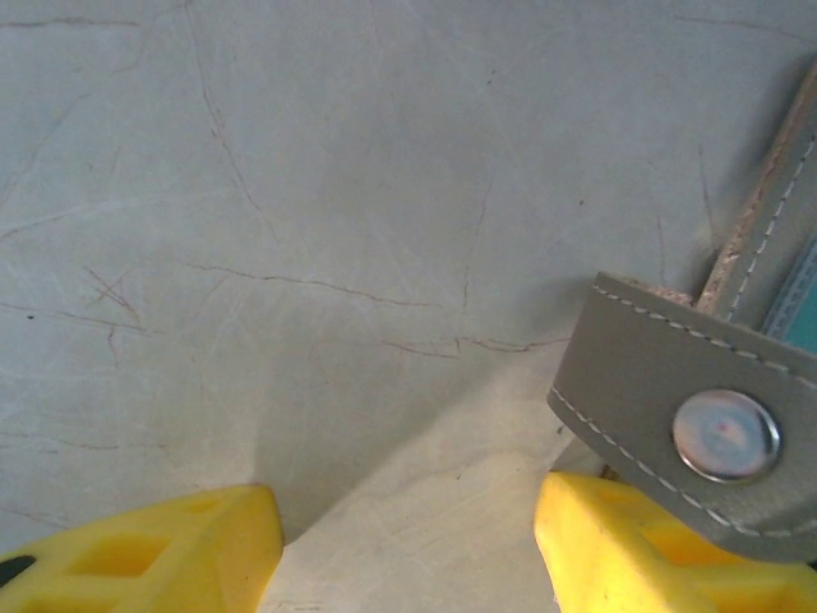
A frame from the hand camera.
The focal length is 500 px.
* **the teal credit card at [789, 325] alignment move from the tool axis:** 2.3 inches right, then 1.4 inches up
* **L/R of the grey card holder at [693, 402] w.r.t. gripper:** Right
* **up/down move to align with the grey card holder at [693, 402] (tool frame):** 1.6 inches up
